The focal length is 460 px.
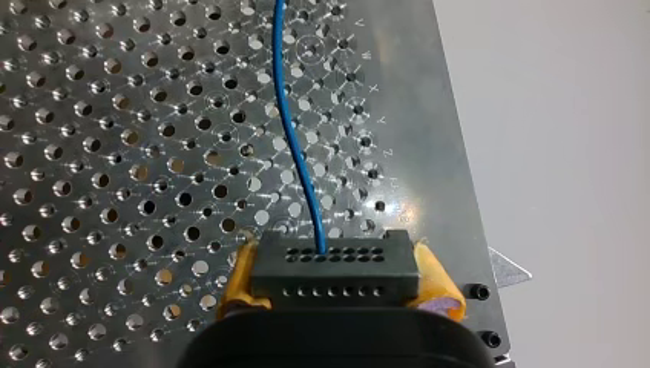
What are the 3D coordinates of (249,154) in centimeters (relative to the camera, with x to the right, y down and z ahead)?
(-4.6, -2.5, 27.0)

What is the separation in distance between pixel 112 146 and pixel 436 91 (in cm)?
19.1

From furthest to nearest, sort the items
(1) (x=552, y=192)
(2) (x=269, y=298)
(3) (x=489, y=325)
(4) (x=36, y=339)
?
1. (1) (x=552, y=192)
2. (3) (x=489, y=325)
3. (4) (x=36, y=339)
4. (2) (x=269, y=298)

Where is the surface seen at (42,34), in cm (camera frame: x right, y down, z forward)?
(-15.4, -8.8, 25.0)

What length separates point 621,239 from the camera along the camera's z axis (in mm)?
323

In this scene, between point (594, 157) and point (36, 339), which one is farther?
point (594, 157)

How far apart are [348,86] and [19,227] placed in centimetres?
19.7

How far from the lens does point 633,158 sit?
1.061 ft

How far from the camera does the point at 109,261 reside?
0.253m

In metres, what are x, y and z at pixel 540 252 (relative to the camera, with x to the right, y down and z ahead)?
(0.143, 0.037, 0.312)

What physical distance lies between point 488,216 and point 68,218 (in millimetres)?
252

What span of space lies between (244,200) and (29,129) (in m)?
0.119

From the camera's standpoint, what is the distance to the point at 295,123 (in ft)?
0.900

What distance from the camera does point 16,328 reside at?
0.803 ft

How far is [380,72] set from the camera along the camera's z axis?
0.919 feet

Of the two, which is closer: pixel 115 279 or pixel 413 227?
pixel 115 279

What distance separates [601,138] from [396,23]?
0.165m

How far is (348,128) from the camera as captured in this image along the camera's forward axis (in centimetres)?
27.6

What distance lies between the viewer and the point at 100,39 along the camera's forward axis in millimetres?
254

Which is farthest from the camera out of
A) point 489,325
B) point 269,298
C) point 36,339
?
point 489,325

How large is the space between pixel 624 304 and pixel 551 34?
194 mm

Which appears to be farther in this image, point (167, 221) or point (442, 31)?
point (442, 31)

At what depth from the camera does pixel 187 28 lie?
26.2cm
